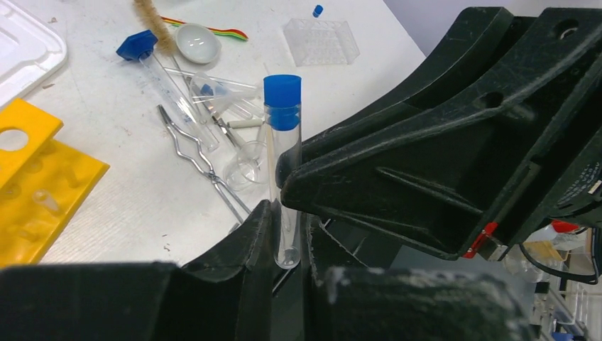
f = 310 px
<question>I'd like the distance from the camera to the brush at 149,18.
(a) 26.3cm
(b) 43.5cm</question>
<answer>(b)</answer>
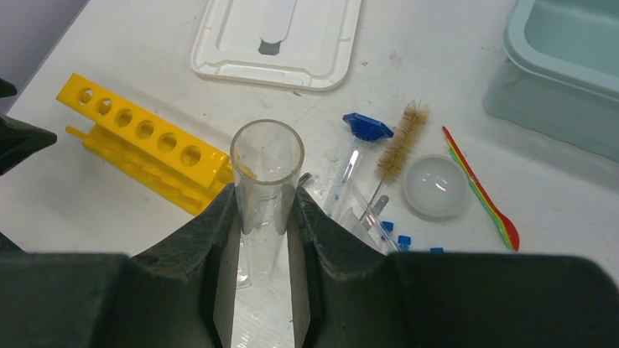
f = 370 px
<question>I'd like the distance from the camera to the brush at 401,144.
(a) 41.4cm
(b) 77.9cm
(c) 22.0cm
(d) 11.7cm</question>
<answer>(a)</answer>
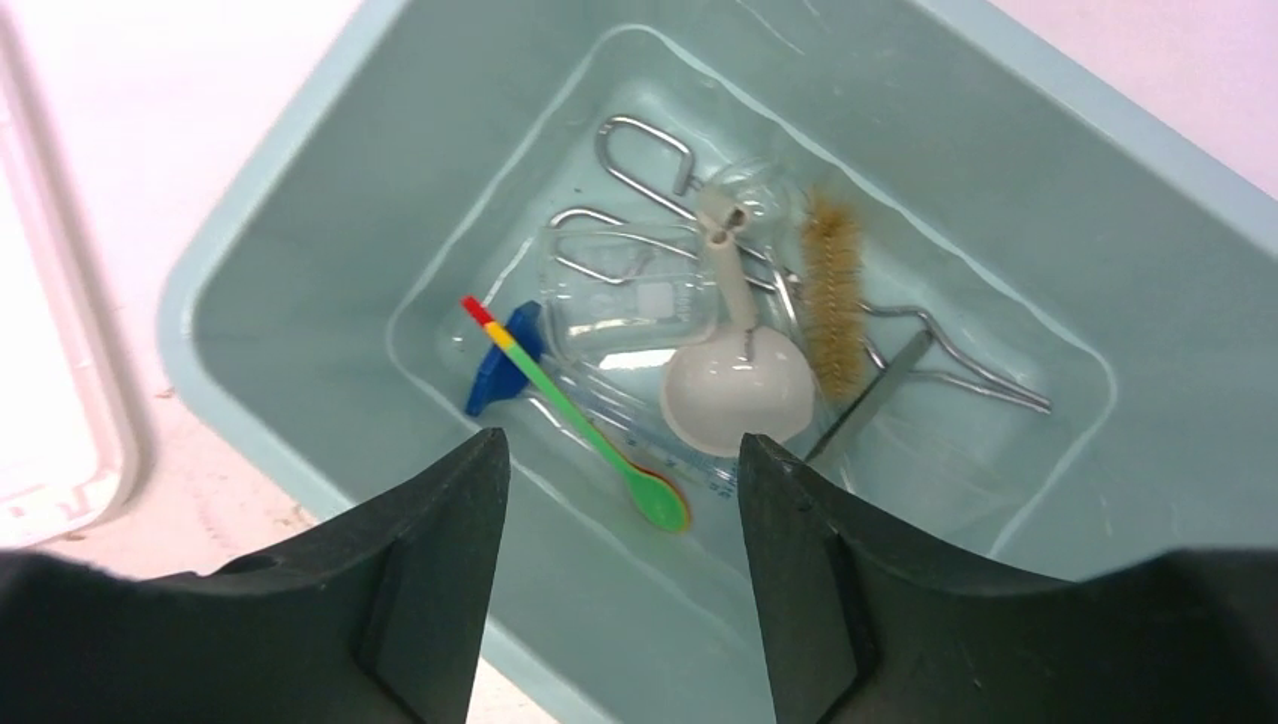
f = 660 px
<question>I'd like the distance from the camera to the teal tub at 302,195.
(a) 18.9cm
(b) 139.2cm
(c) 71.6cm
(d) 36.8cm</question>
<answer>(a)</answer>
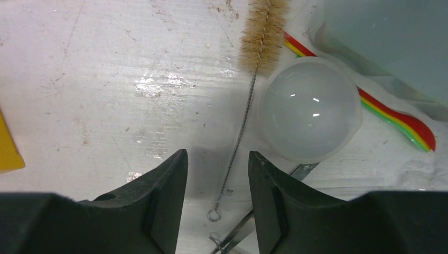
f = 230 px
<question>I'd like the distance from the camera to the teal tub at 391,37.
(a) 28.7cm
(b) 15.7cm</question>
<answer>(b)</answer>
